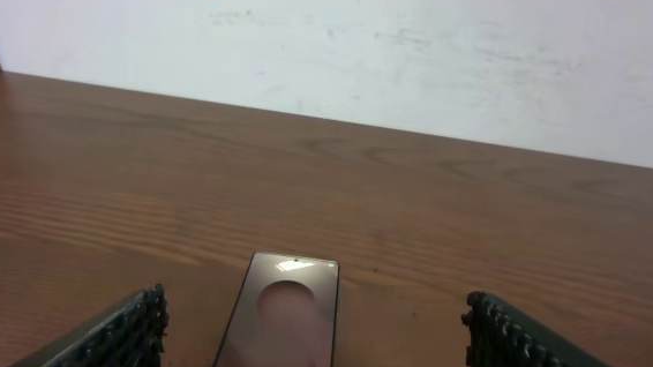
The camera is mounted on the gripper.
Work out which of the spot at (181, 91) and the spot at (192, 240) is closer to the camera.
=> the spot at (192, 240)
In terms of depth, which comes first from the camera: the spot at (95, 270) or the spot at (421, 16)?
=> the spot at (95, 270)
am i right that the spot at (444, 269) is further from camera than the spot at (425, 10)
(Y/N)
=> N
Could you check if the spot at (20, 177) is closer to the camera than 50 cm? (Y/N)
=> Y
Find the distance between the spot at (425, 10) and the spot at (192, 240).
=> 43.3 cm
